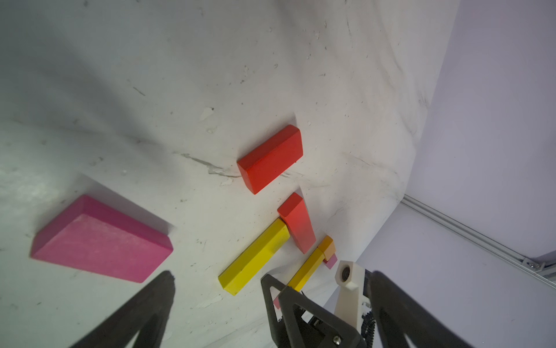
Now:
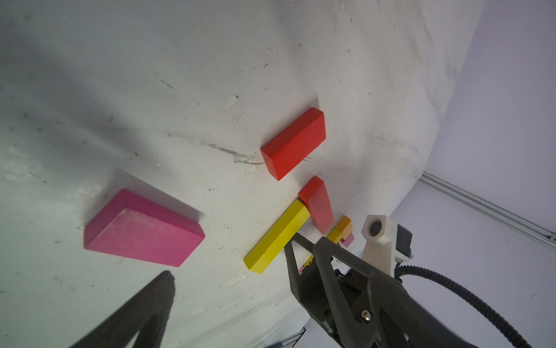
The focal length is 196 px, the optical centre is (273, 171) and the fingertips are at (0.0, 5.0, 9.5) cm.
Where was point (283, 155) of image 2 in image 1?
[260, 169]
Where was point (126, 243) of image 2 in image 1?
[81, 253]
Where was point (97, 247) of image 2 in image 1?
[46, 257]
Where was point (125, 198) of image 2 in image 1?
[84, 204]
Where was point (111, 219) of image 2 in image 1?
[65, 225]
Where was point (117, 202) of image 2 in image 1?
[75, 208]
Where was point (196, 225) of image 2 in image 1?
[165, 238]
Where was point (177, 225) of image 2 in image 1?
[142, 236]
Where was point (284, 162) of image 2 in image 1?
[261, 176]
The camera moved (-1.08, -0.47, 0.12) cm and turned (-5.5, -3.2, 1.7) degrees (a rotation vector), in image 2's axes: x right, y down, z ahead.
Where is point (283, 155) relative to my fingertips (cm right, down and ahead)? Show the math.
Match in image 1: (260, 169)
Lens distortion: small, but non-square pixels can throw off triangulation
Depth ≈ 15.7 cm
Right of the camera = (x − centre x) × depth ÷ focal length = (283 − 273) × 15.7 ÷ 196 = 0.8 cm
Down from the camera = (y − centre y) × depth ÷ focal length = (155 − 171) × 15.7 ÷ 196 = -1.3 cm
Offset = (right, down, depth) − fingertips = (0.8, -1.3, 15.7) − (0.0, 5.0, 9.5) = (0.8, -6.3, 6.2) cm
Between the fingers? no
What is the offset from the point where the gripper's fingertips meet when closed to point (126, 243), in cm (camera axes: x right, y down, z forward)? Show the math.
Match in image 1: (81, 253)
Lens distortion: small
Corrected for the turn = (81, 253) rotated by (5.5, 3.2, -1.7) degrees = (109, 233)
Disparity in x = 109 − 126 = -17 px
Pixels from centre = 109 − 273 = -164 px
Depth = (focal length × move right − pixels from centre × move ahead) ÷ disparity = (196 × (-1.08) − (-164) × 0.12) ÷ (-17) = (-211.68 − (-19.68)) ÷ (-17) = -192 ÷ (-17) = 11.3 cm
Right of the camera ≈ -8.5 cm
Down from the camera ≈ 3.9 cm
Offset = (right, down, depth) − fingertips = (-8.5, 3.9, 11.3) − (0.0, 5.0, 9.5) = (-8.5, -1.1, 1.8) cm
Between the fingers? no
